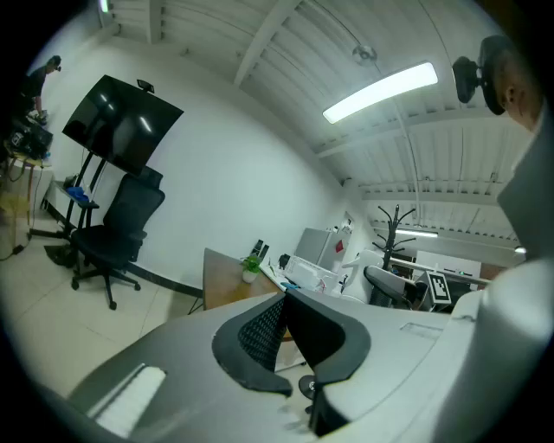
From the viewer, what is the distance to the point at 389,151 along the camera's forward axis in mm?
1349

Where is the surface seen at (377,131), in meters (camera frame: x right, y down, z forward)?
(1.148, -1.042, 1.116)

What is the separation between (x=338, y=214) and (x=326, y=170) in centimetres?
80.0

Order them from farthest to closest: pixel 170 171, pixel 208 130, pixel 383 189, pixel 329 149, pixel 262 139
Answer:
pixel 383 189
pixel 329 149
pixel 262 139
pixel 208 130
pixel 170 171

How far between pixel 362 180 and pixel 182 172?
2826mm

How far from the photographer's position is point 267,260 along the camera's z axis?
1731mm

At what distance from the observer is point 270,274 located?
115.7 centimetres

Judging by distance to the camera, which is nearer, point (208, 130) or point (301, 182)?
point (208, 130)

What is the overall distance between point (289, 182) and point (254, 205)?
2.005ft

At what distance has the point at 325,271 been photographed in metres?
0.975

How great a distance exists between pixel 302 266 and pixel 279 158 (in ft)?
4.588

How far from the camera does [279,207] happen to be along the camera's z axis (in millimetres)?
1753

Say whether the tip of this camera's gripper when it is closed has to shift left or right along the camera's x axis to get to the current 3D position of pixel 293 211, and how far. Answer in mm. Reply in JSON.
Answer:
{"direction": "right", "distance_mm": 215}

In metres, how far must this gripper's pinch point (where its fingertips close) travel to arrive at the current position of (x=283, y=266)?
1.483

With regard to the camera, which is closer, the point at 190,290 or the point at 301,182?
the point at 190,290

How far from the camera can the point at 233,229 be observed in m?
1.478

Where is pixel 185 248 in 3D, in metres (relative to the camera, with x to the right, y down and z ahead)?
(-1.003, 0.292, 1.227)

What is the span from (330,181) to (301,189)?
0.709m

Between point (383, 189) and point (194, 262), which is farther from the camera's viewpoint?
point (383, 189)

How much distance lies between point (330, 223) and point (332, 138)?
1.407 m

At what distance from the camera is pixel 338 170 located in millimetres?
2312

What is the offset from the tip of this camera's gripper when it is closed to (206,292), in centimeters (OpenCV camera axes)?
(-32.4, 26.0, 38.1)

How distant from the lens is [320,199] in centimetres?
212.9

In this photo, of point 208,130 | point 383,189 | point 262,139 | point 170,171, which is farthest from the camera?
point 383,189

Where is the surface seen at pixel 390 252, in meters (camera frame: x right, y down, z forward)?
(0.795, 0.216, 0.747)

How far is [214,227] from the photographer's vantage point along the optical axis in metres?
1.367

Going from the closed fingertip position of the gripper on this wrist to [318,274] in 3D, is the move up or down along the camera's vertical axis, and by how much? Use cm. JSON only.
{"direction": "down", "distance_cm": 37.5}
